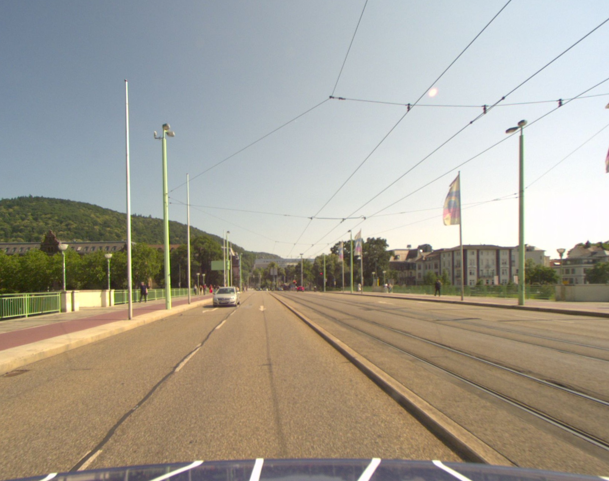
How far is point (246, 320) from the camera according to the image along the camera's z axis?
596 inches

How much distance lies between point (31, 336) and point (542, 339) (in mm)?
14613

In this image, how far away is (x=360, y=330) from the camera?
1147 centimetres

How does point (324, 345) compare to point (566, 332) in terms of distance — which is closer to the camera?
point (324, 345)

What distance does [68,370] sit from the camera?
626cm

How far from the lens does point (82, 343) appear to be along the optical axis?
27.4 ft

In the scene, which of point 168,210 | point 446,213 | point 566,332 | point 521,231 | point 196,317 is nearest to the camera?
point 566,332

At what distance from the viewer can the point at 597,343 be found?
30.0 feet

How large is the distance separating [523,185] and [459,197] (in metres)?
6.08

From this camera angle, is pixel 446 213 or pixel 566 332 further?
pixel 446 213

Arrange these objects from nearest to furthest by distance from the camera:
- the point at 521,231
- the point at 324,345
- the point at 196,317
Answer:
the point at 324,345 → the point at 196,317 → the point at 521,231

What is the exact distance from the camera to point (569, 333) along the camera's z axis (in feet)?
38.7

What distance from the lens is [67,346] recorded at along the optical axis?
7946 millimetres

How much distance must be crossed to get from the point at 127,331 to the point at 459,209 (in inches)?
1000

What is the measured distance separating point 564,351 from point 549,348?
28cm

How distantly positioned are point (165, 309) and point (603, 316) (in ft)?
71.2

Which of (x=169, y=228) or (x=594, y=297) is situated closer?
(x=169, y=228)

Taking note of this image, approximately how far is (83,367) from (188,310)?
1527cm

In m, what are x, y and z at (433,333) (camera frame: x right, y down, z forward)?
(3.80, 2.85, 10.77)

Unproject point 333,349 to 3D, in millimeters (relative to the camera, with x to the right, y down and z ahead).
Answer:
(630, 2563, 8012)

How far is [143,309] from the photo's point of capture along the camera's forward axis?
19.5 m

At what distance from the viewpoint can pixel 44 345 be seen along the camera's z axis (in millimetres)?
7861

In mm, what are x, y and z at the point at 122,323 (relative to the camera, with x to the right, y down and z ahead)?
(-7465, 3327, 12843)
